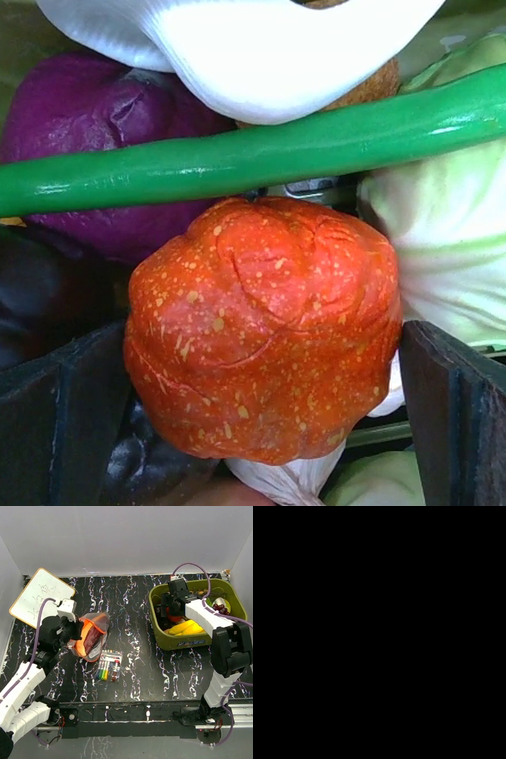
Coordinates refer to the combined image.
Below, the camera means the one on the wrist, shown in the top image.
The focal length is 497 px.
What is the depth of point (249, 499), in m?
0.18
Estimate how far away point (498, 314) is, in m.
0.14
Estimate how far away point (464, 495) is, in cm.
9.8
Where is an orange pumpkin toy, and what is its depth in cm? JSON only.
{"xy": [266, 314], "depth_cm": 10.7}
